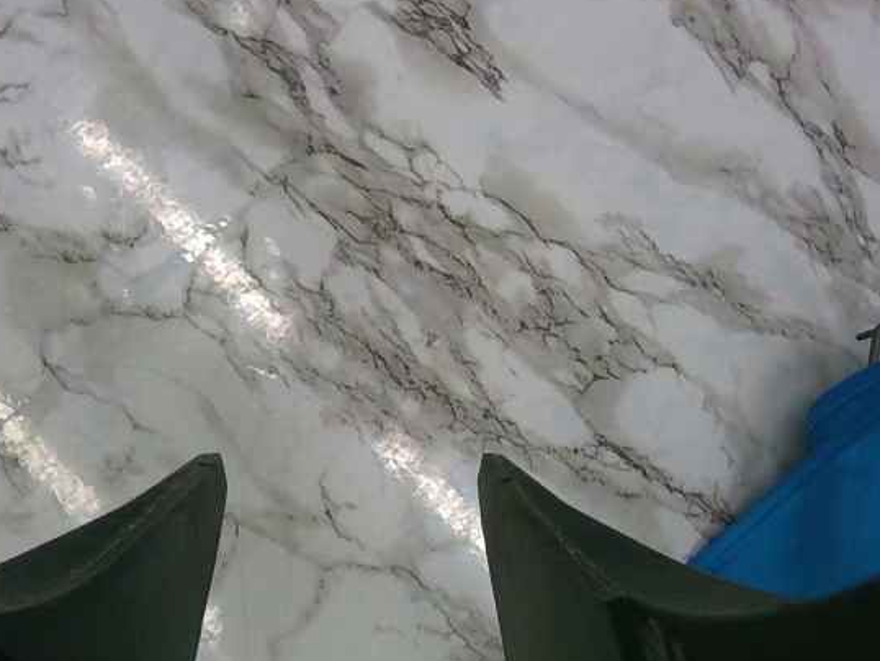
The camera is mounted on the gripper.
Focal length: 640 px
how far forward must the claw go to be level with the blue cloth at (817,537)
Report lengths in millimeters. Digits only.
39
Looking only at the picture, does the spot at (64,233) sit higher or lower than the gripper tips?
higher
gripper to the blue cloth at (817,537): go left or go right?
right
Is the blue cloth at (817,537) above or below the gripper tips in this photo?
below
